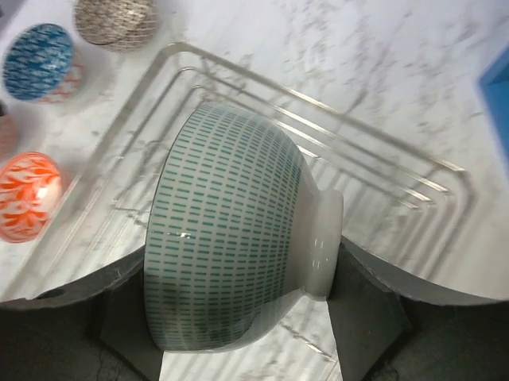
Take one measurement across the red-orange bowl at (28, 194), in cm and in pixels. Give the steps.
Actual size ~ 11.2 cm
Edge pixels: (31, 152), (31, 240)
Size in pixels = 240 - 152 = 88 px
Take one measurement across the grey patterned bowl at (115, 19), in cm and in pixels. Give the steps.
Actual size ~ 10.9 cm
Edge pixels: (75, 26), (157, 26)
Size in pixels = 157 - 75 = 82 px
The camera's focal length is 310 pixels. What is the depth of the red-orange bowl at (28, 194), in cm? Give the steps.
Distance from the camera = focal length * actual size / size in pixels = 310 * 11.2 / 88 = 39.5 cm
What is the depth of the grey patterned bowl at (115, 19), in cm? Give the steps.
Distance from the camera = focal length * actual size / size in pixels = 310 * 10.9 / 82 = 41.2 cm
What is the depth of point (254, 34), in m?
0.42
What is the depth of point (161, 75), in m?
0.44
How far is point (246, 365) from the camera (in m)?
0.34
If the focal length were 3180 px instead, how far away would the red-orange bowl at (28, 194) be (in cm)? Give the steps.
Distance from the camera = focal length * actual size / size in pixels = 3180 * 11.2 / 88 = 404.7 cm
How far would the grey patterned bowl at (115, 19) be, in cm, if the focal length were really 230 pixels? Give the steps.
Distance from the camera = focal length * actual size / size in pixels = 230 * 10.9 / 82 = 30.6 cm
